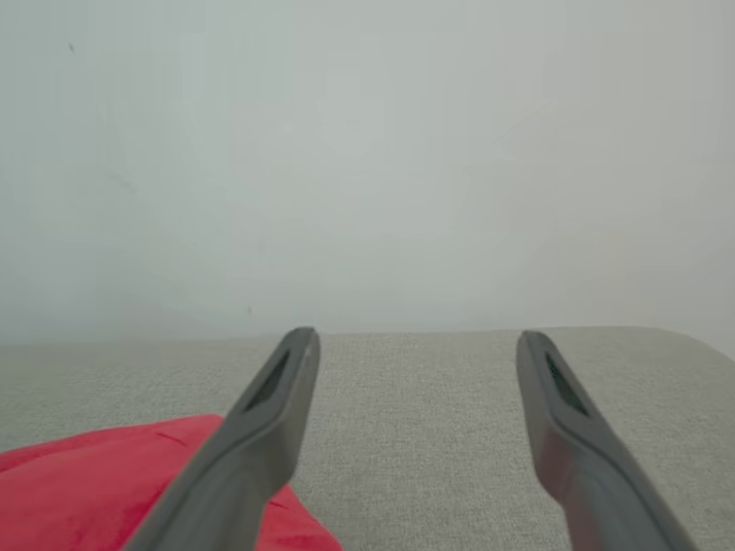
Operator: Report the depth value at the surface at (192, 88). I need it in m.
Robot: Maybe 0.627 meters.
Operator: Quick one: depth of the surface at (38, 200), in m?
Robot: Depth: 0.684 meters.
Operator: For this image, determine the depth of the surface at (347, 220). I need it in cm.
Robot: 67.5 centimeters or so.
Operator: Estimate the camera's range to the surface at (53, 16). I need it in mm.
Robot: 608 millimeters.
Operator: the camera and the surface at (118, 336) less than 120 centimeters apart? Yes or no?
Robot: yes
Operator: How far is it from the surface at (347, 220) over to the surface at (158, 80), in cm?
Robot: roughly 26.8 centimeters
